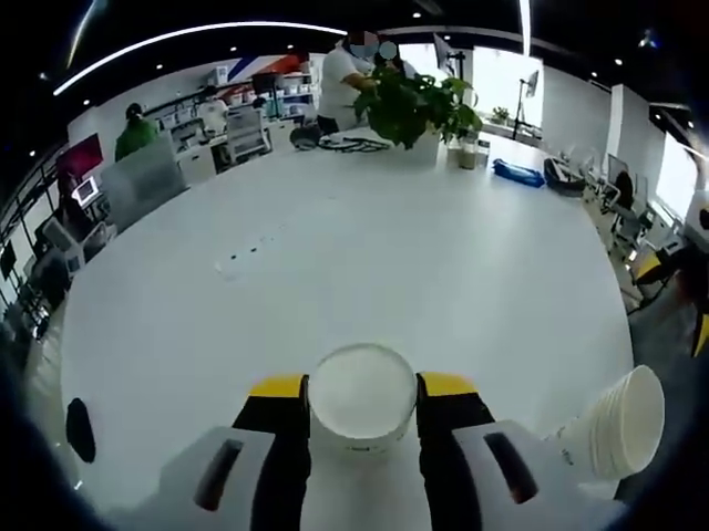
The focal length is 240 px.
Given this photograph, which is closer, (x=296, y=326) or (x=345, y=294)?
(x=296, y=326)

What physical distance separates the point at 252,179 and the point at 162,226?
300mm

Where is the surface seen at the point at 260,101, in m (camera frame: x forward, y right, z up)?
(3.081, -1.735, 2.850)

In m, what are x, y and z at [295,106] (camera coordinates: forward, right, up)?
(4.548, -1.567, 3.795)

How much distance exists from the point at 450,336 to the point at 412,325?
0.040 m

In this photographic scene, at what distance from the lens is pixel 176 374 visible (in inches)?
6.90

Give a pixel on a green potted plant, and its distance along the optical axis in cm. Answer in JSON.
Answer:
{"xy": [415, 105], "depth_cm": 47.8}

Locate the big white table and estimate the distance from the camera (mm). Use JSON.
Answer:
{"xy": [366, 266], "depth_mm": 299}

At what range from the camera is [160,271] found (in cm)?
30.8

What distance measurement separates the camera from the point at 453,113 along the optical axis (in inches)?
20.45

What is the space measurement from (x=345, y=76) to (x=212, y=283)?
4.111ft

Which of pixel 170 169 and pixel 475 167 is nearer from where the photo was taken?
pixel 475 167

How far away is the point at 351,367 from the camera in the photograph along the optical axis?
10.3 centimetres

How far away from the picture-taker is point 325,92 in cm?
115.0

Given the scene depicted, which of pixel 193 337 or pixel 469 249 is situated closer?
pixel 193 337

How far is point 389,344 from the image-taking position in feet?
0.697

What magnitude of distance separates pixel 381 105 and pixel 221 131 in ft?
11.724

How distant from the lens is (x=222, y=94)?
3.289m

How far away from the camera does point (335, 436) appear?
82 mm
